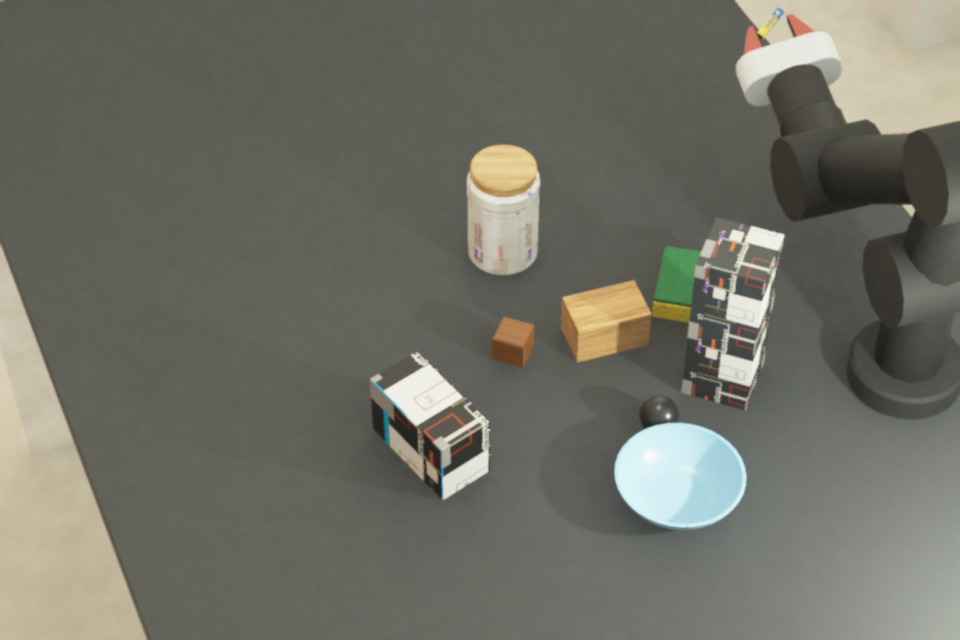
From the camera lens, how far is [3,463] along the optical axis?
3.274m

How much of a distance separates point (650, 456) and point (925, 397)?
306 mm

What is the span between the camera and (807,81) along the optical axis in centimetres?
224.2

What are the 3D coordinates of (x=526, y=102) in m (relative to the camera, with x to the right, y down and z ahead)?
(0.059, -0.275, 2.498)

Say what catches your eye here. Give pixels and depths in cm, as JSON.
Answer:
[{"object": "bowl", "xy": [680, 476], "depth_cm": 209.0}, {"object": "block", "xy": [605, 321], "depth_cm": 217.6}]

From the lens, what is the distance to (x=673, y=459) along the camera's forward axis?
210.0 centimetres

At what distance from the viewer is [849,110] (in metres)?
3.858

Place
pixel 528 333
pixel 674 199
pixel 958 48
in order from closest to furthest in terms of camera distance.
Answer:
pixel 528 333 → pixel 674 199 → pixel 958 48

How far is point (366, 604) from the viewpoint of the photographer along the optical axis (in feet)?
6.519

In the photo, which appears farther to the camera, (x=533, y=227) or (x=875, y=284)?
(x=533, y=227)

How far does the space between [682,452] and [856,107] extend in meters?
1.922

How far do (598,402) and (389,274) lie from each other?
305 millimetres

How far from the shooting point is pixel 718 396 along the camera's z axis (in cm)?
215.5

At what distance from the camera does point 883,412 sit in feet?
7.040

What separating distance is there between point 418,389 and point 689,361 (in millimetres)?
299

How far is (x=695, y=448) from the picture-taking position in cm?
209.7

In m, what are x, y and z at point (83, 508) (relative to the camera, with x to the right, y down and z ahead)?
(-0.645, 0.307, 3.211)
